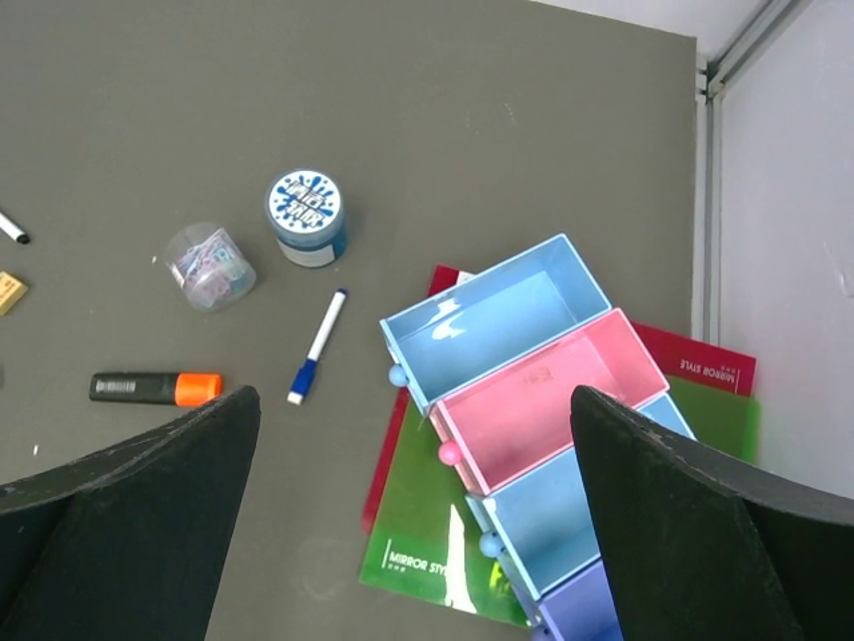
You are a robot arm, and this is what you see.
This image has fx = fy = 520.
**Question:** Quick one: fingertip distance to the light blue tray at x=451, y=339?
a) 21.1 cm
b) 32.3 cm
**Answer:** b)

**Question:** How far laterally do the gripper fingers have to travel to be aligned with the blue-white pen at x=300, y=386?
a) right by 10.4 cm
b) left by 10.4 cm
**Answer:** b)

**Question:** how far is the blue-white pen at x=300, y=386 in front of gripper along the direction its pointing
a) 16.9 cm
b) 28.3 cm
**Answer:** a)

